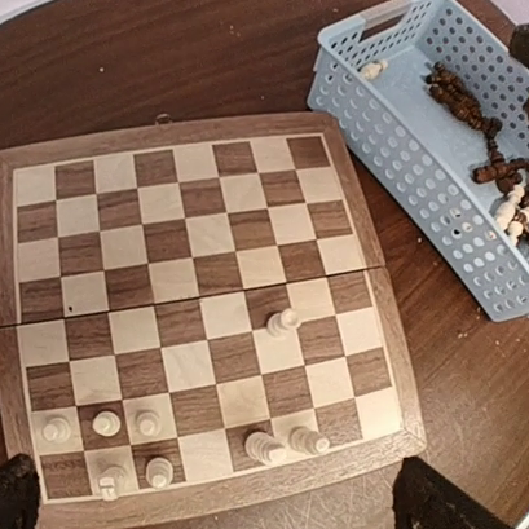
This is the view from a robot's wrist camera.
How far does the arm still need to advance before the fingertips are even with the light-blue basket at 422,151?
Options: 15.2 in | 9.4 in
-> 9.4 in
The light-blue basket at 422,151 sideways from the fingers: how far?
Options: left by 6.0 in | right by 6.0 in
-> right by 6.0 in
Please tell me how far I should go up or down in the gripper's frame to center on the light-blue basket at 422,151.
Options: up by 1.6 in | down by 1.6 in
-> up by 1.6 in
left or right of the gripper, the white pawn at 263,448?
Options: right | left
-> right
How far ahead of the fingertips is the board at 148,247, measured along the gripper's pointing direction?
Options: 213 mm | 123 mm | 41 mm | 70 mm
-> 213 mm
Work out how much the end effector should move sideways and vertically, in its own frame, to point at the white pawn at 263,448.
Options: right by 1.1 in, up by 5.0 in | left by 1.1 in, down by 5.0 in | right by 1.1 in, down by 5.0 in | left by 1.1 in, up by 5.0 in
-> right by 1.1 in, down by 5.0 in
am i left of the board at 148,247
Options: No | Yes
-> No
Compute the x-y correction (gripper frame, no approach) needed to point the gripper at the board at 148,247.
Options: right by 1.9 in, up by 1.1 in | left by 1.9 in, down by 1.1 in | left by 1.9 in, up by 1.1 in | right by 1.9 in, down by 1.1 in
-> left by 1.9 in, down by 1.1 in
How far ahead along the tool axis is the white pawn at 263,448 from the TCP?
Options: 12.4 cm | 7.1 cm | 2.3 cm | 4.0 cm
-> 12.4 cm
